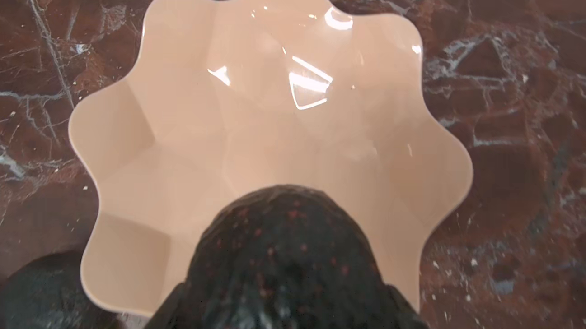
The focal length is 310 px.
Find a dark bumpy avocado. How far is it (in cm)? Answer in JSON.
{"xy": [41, 316], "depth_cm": 18.4}
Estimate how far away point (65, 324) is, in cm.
18.5
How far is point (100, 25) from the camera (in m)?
0.295
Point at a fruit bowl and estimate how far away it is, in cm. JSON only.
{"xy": [270, 89], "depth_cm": 26.1}
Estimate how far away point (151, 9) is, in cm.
21.8
